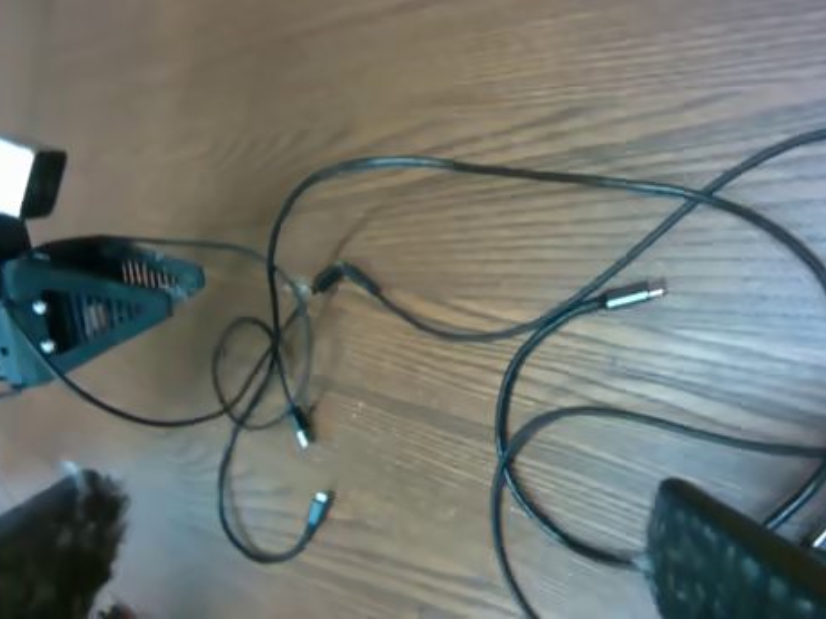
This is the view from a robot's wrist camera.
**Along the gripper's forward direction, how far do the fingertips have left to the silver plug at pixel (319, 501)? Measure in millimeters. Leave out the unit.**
259

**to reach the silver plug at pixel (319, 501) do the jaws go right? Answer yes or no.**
No.

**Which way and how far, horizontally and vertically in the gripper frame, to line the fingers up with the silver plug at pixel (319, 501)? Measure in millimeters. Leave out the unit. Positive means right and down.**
[-55, 251]

